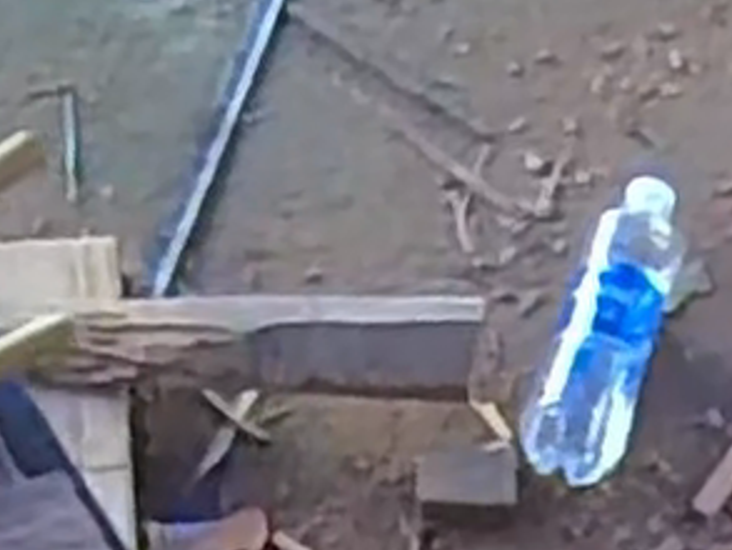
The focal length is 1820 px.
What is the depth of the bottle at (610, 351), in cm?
117.2
